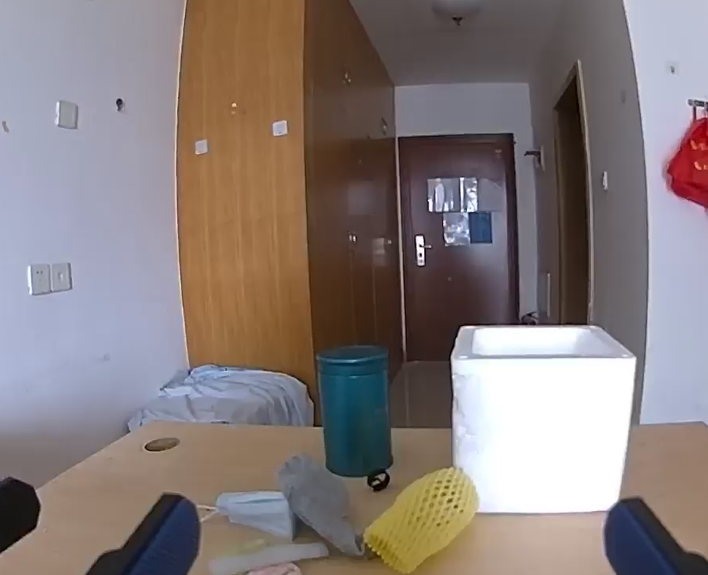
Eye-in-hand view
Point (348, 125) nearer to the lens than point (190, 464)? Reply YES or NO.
NO
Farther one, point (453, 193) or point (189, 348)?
point (453, 193)
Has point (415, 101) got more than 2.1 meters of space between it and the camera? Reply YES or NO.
YES
